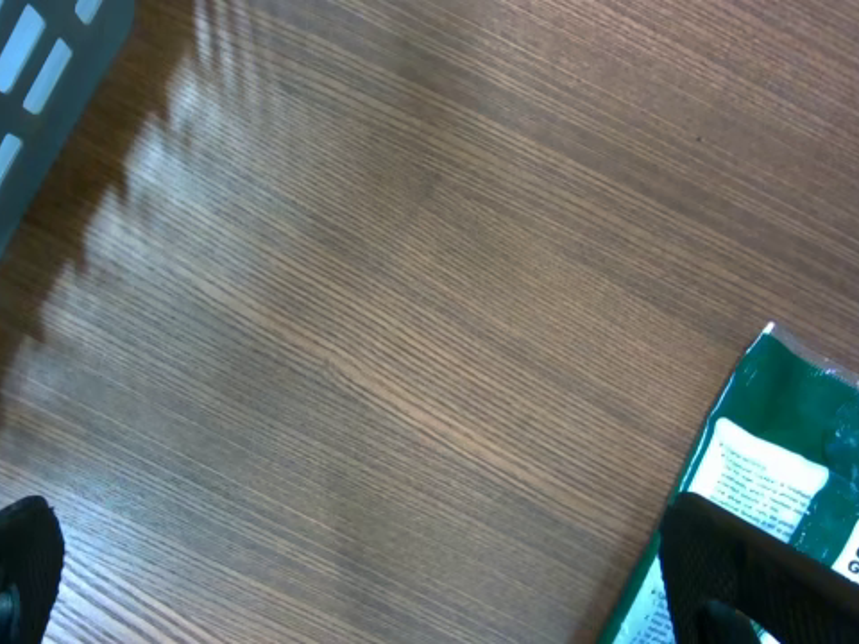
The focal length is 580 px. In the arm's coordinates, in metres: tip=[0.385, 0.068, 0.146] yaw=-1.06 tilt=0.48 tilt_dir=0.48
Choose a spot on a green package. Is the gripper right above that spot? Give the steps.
Green package: at (811, 462)
Where the gripper would land: (356, 408)
Error right in the picture: about 0.201 m
Error up in the picture: about -0.022 m
Picture right, in the arm's axes = (cos(yaw), sin(yaw)) = (cos(-1.06), sin(-1.06)) = (0.489, -0.872)
Picture up, in the arm's axes = (-sin(yaw), cos(yaw)) = (0.872, 0.489)
Move = error right * picture right + error up * picture up = 0.201 * (0.489, -0.872) + (-0.022) * (0.872, 0.489) = (0.079, -0.186) m
Goal = tip + move = (0.385, 0.068) + (0.079, -0.186) = (0.464, -0.118) m
Length of the move = sqrt(0.079^2 + (-0.186)^2) = 0.202 m
Lined up (within 0.02 m)? 0.202 >= 0.02, so no
